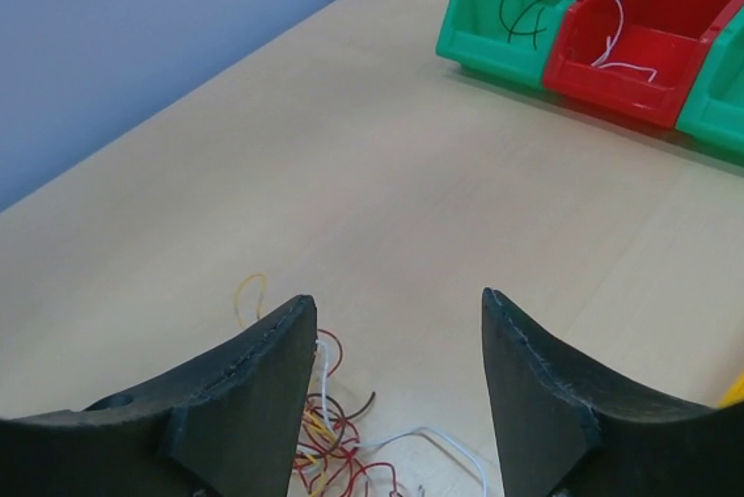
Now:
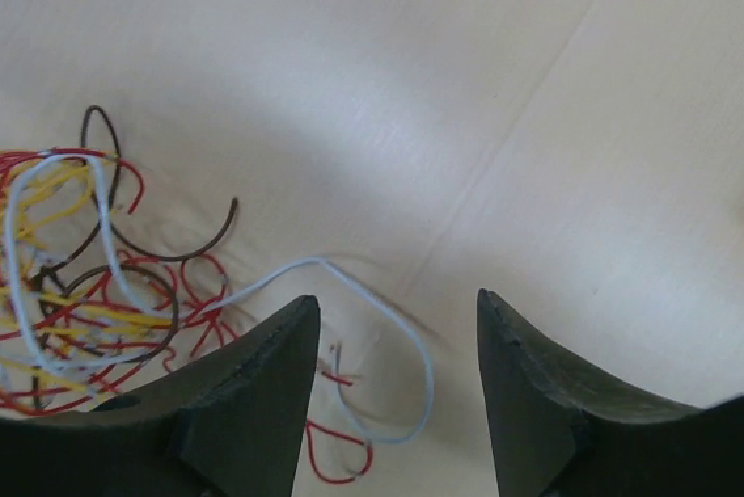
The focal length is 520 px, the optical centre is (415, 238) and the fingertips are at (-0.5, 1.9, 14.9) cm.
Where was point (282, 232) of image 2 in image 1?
[399, 413]
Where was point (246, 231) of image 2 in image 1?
[377, 411]
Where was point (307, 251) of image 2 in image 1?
[412, 425]
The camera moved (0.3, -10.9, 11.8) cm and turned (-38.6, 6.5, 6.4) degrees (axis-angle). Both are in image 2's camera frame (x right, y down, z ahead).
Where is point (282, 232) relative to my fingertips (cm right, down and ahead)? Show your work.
In image 1: (399, 413)
Lens distortion: small
With the camera's turn undone = (399, 413) rotated by (38.6, -6.5, -6.4) degrees = (336, 53)
Disparity in y = 53 − 232 = -179 px
Pixels from centre = 53 − 238 = -185 px
Depth = (focal length × move down − pixels from centre × move ahead) ÷ disparity = (520 × (-10.9) − (-185) × 11.8) ÷ (-179) = (-5668 − (-2183)) ÷ (-179) = -3485 ÷ (-179) = 19.5 cm
Right of the camera = (x − centre x) × depth ÷ focal length = (282 − 415) × 19.5 ÷ 520 = -5.0 cm
Down from the camera = (y − centre y) × depth ÷ focal length = (232 − 238) × 19.5 ÷ 520 = -0.2 cm
From the fingertips = (right, down, depth) − fingertips = (-5.0, -0.2, 19.5) − (-0.5, 1.9, 14.9) = (-4.5, -2.1, 4.6) cm
Between the fingers? no
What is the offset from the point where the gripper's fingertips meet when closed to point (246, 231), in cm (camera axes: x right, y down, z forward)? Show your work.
In image 1: (377, 411)
Lens distortion: small
With the camera's turn undone = (377, 411) rotated by (38.6, -6.5, -6.4) degrees = (314, 54)
Disparity in y = 54 − 231 = -177 px
Pixels from centre = 54 − 238 = -184 px
Depth = (focal length × move down − pixels from centre × move ahead) ÷ disparity = (520 × (-10.9) − (-184) × 11.8) ÷ (-177) = (-5668 − (-2171.2)) ÷ (-177) = -3496.8 ÷ (-177) = 19.8 cm
Right of the camera = (x − centre x) × depth ÷ focal length = (246 − 415) × 19.8 ÷ 520 = -6.4 cm
Down from the camera = (y − centre y) × depth ÷ focal length = (231 − 238) × 19.8 ÷ 520 = -0.3 cm
From the fingertips = (right, down, depth) − fingertips = (-6.4, -0.3, 19.8) − (-0.5, 1.9, 14.9) = (-5.9, -2.2, 4.9) cm
Between the fingers? no
